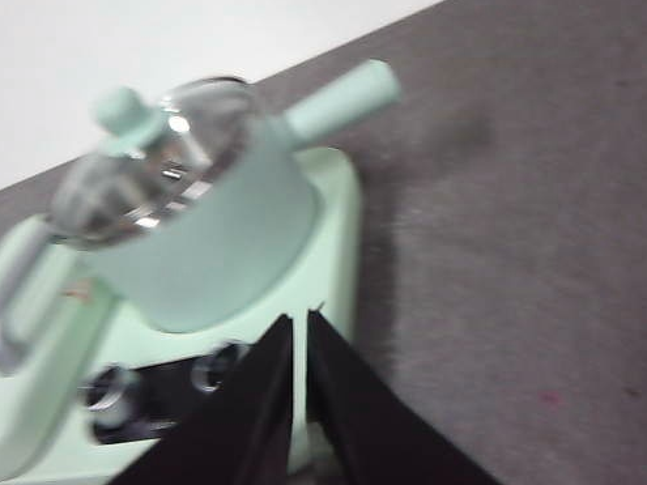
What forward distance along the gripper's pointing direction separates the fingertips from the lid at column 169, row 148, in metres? The lid at column 169, row 148 is 0.234 m ahead.
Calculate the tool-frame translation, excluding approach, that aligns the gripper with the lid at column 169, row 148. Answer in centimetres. It's 7.7 cm to the left and 3.1 cm down.
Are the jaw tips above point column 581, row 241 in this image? No.
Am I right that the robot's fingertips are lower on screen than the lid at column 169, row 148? Yes.
